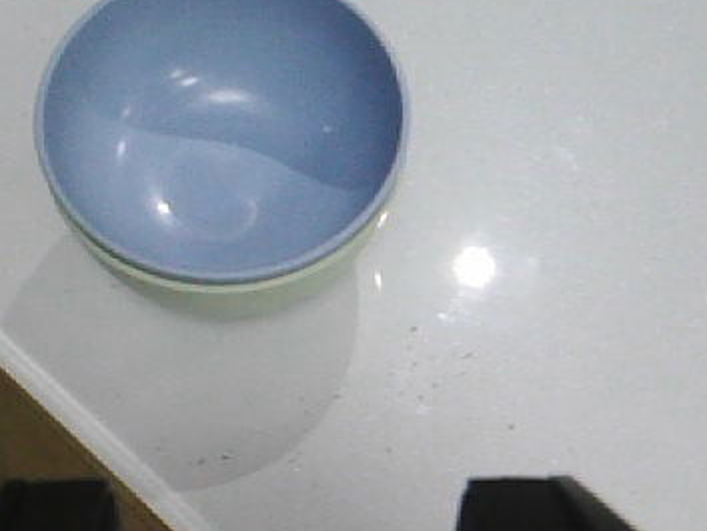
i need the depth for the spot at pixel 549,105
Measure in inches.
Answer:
Roughly 18.1in
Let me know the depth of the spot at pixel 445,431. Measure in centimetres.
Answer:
Roughly 37.1cm
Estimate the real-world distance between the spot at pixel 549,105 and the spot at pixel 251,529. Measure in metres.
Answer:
Roughly 0.237m
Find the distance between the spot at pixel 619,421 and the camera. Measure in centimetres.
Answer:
Roughly 37.9cm
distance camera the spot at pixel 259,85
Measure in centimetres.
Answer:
Roughly 41.0cm
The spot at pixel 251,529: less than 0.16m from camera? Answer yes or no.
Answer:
No
